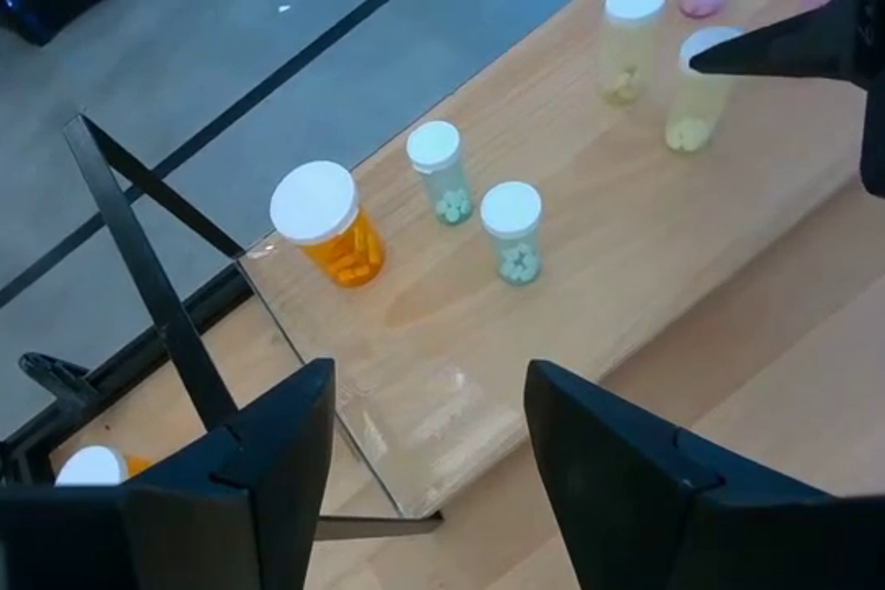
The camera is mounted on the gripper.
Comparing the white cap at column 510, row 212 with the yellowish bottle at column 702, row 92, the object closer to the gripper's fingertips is the white cap.
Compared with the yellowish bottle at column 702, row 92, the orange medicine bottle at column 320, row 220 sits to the left in the photo.
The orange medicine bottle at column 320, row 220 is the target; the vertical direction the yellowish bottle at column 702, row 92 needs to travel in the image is down.
